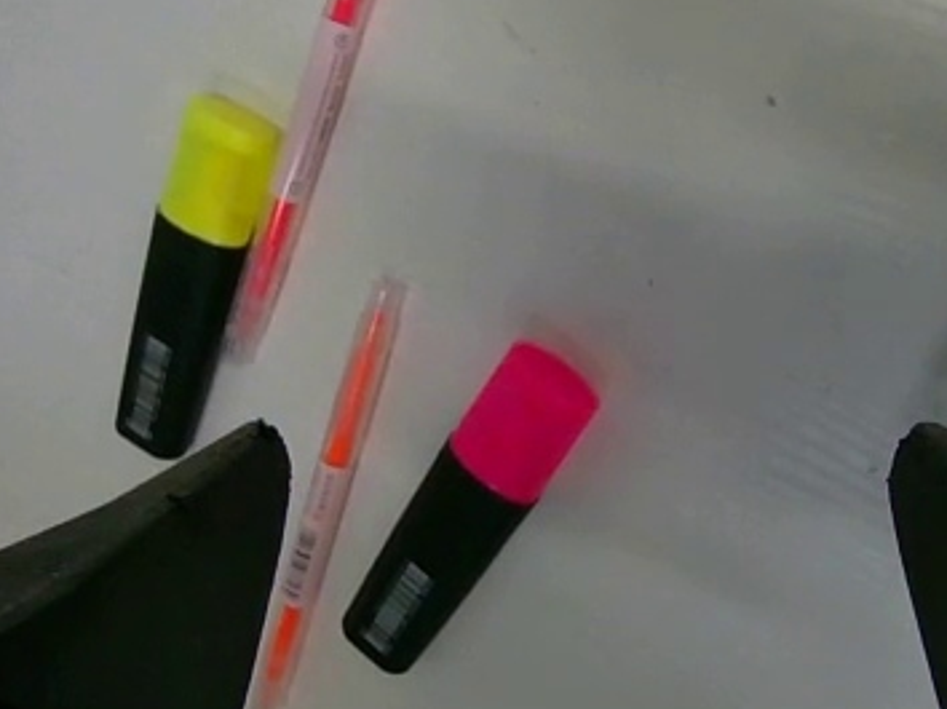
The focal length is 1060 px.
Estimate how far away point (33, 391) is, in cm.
32.8
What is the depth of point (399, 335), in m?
0.275
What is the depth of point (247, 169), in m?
0.269
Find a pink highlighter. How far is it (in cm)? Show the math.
Position in the image: (531, 410)
Endpoints: (423, 481), (508, 538)
Size in pixels = √((508 - 423)² + (538 - 481)²) = 102 px
Physical size ≈ 2.6 cm
Distance = focal length × physical size / size in pixels = 1060 × 2.6 / 102 = 27.0 cm
